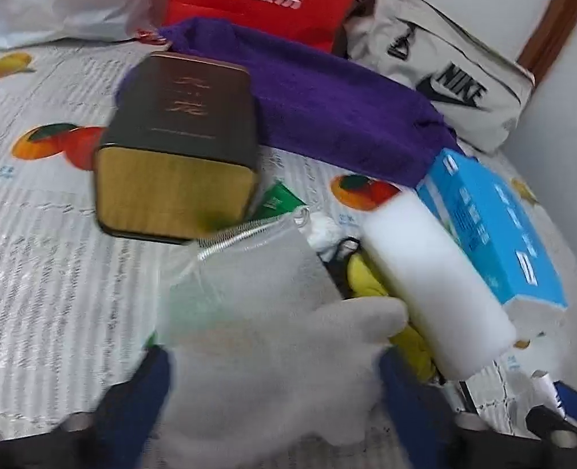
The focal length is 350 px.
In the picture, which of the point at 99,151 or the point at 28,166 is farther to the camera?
the point at 28,166

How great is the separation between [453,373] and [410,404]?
52 mm

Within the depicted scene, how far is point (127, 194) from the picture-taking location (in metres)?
0.159

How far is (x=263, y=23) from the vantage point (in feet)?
1.290

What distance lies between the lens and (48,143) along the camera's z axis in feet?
0.667

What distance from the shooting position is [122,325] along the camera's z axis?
146 millimetres

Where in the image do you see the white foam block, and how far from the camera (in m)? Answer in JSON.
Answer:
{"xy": [434, 279], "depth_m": 0.129}

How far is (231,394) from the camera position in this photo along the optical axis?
0.121 metres

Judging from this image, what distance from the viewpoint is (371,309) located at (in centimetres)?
12.7

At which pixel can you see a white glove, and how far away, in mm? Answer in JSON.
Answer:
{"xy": [279, 377], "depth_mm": 125}

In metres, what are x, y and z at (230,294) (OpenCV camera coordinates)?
(-0.026, 0.027, 0.156)

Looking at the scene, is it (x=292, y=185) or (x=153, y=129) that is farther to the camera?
(x=292, y=185)

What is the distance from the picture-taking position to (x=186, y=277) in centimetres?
16.9

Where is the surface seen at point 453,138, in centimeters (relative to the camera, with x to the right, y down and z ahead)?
(20.2, -12.0, 38.8)

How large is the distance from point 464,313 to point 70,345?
6.57 inches

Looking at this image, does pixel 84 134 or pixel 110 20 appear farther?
pixel 110 20

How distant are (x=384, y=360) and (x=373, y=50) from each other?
46.7 cm

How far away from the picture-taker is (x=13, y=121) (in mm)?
204

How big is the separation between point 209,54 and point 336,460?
1.319 ft
